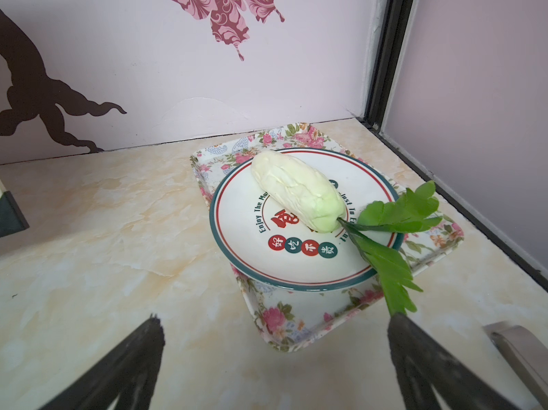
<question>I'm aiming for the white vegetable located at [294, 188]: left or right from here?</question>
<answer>Right.</answer>
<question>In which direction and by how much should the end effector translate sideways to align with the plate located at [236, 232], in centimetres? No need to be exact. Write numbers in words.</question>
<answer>Left four centimetres.</answer>
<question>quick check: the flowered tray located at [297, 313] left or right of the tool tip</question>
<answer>Right.</answer>
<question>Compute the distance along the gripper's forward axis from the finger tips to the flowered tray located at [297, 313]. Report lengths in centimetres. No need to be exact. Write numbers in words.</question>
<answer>Seven centimetres.</answer>
